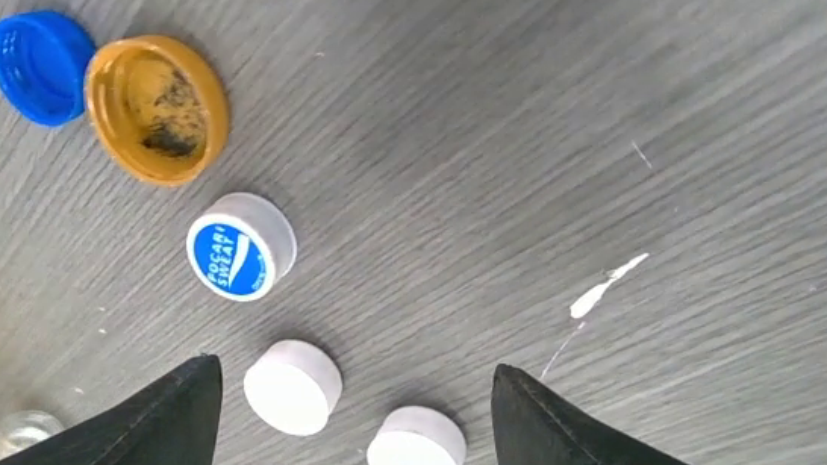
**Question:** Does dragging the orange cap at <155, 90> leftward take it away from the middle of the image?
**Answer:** yes

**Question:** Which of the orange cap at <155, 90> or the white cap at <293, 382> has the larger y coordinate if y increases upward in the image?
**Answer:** the orange cap

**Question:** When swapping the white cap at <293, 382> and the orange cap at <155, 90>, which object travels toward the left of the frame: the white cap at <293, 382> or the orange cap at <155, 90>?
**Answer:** the white cap

